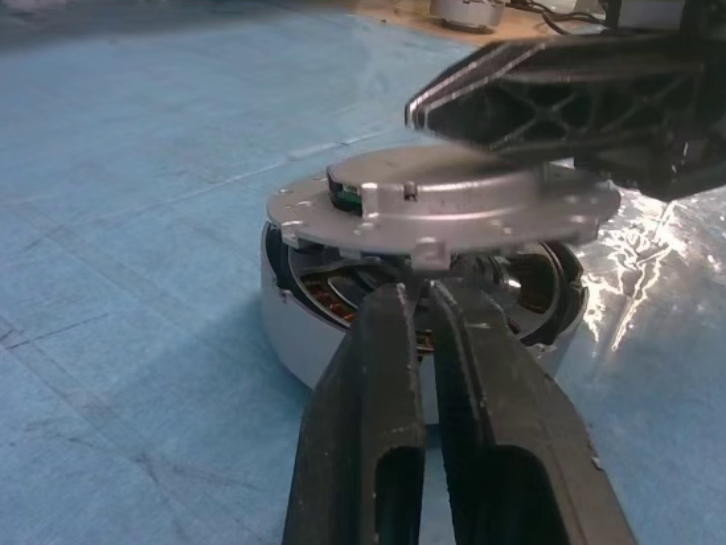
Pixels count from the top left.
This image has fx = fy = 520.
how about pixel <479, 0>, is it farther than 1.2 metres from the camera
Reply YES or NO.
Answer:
NO
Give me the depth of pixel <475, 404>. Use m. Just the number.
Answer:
0.07
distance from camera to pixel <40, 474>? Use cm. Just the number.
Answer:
12
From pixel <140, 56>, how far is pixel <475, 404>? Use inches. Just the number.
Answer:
17
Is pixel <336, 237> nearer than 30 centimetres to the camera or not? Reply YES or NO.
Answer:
YES
